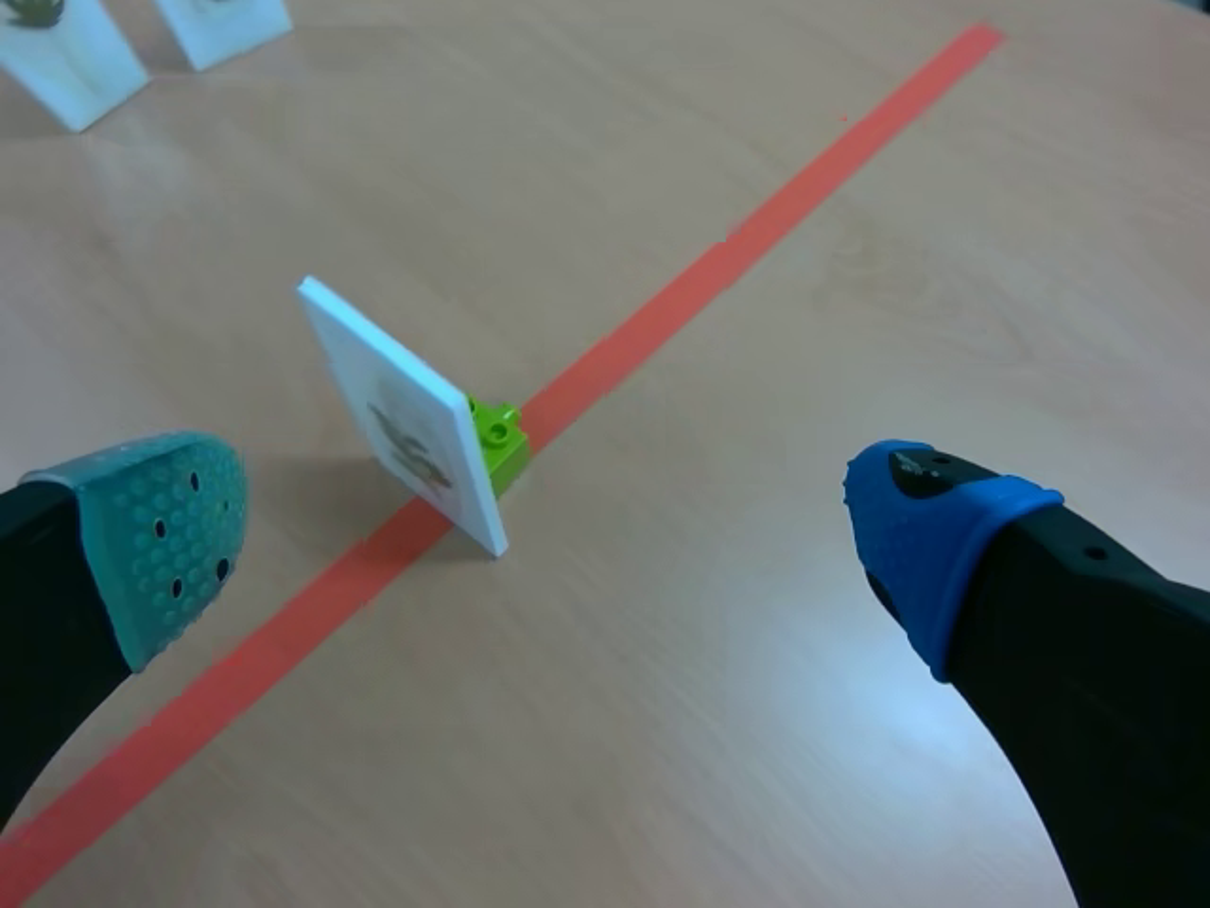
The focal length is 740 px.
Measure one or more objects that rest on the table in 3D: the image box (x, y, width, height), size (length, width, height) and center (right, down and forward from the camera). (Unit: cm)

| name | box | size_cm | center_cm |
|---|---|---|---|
| white square card | [299, 278, 208, 278] | [6.6, 1.5, 9.6] | [-6.0, -0.3, 24.0] |

